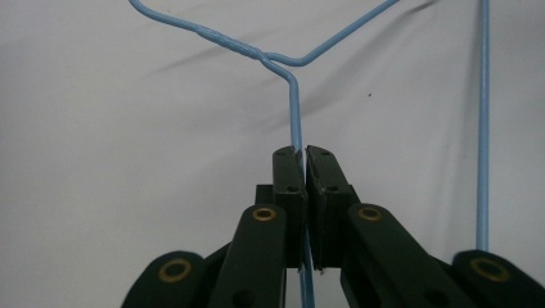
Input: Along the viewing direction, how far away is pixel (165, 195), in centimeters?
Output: about 15.0 cm
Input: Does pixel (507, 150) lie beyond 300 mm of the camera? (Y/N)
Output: N
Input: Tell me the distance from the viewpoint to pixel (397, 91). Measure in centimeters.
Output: about 16.8 cm
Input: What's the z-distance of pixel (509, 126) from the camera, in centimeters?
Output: about 15.2 cm
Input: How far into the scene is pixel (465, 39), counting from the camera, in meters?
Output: about 0.182 m
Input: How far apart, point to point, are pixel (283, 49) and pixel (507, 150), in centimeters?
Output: about 14.3 cm
